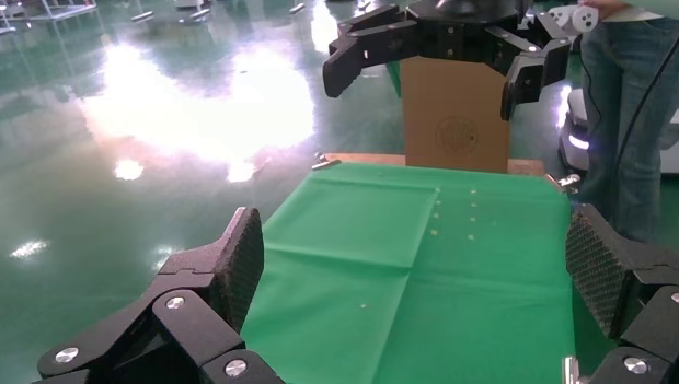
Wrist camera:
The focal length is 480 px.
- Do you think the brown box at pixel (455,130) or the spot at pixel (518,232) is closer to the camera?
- the spot at pixel (518,232)
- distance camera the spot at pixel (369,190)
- approximately 1040mm
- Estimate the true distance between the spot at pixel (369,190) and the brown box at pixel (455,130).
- approximately 844mm
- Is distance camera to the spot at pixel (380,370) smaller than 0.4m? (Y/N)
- N
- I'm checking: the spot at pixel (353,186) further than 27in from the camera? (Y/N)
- Y
